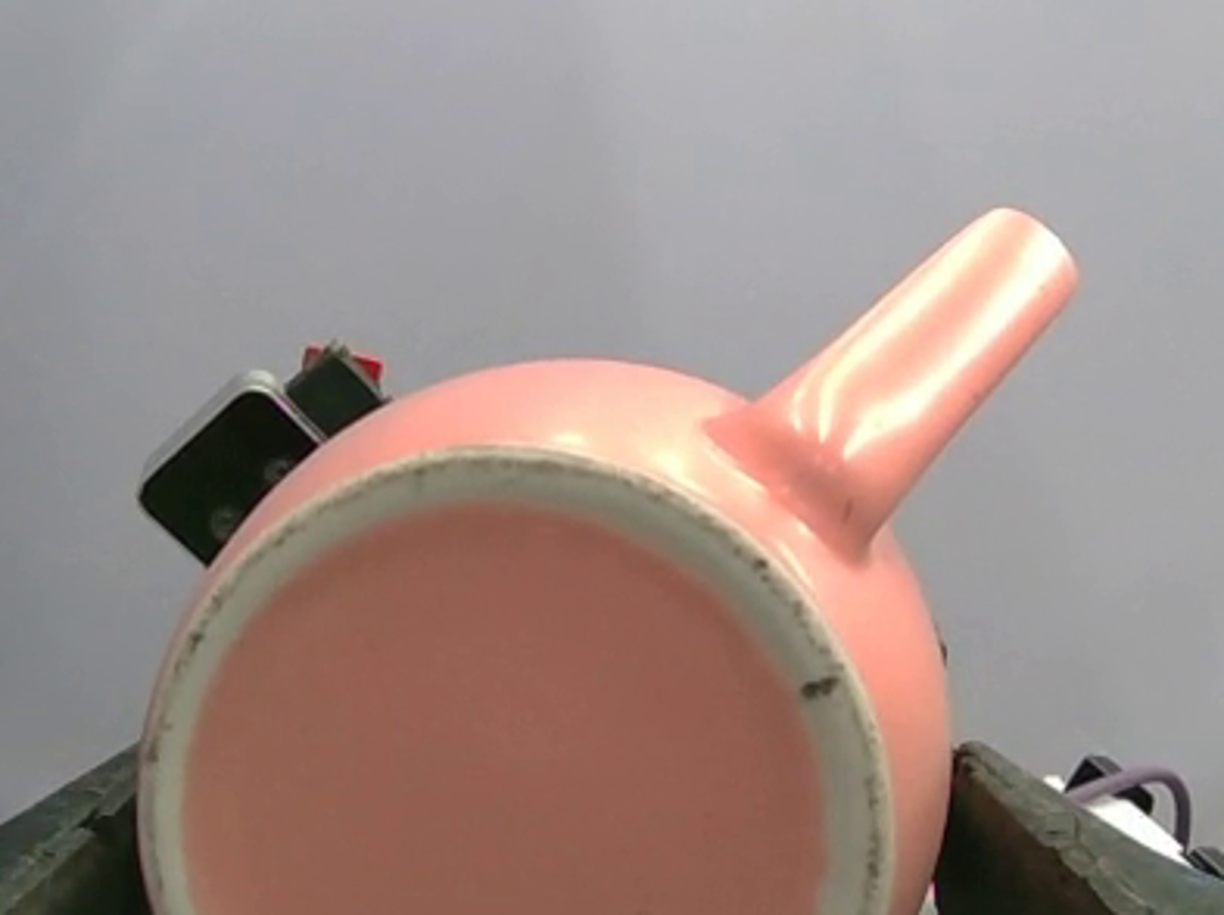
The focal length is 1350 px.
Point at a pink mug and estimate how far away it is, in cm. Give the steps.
Pixel: (549, 723)
Edges: (208, 572), (947, 750)
Size in the image = sqrt((947 - 208)**2 + (750 - 572)**2) = 760 px
True size ~ 6.3 cm
Distance = focal length * true size / size in the image = 1350 * 6.3 / 760 = 11.2 cm
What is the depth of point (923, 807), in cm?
11.2
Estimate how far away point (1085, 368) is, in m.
0.740
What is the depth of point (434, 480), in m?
0.100
